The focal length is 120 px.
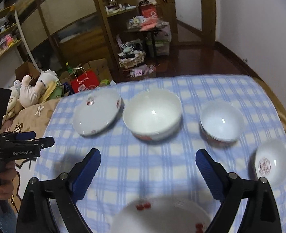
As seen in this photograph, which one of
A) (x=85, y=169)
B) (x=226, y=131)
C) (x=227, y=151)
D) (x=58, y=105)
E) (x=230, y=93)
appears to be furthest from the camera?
(x=58, y=105)

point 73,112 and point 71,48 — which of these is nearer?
point 73,112

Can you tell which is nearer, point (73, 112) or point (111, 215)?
point (111, 215)

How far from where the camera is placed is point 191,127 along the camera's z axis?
0.964ft

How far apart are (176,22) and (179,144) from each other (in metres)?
1.84

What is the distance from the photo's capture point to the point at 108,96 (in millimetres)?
426

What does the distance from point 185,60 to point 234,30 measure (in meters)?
0.90

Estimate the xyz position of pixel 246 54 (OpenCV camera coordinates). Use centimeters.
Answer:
(124.1, -74.8, 97.1)

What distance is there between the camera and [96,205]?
0.699 ft

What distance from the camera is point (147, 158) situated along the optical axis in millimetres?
262

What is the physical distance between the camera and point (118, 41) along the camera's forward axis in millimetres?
1217

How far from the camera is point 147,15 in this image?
118.0 cm

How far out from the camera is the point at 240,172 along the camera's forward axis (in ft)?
0.61

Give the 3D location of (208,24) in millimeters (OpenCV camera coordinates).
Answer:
(997, -1420, 1317)

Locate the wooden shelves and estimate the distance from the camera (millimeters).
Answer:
(121, 12), 881 millimeters

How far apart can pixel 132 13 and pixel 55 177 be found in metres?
1.53

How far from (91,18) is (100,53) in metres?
0.44

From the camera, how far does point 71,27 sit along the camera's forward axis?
3.145ft
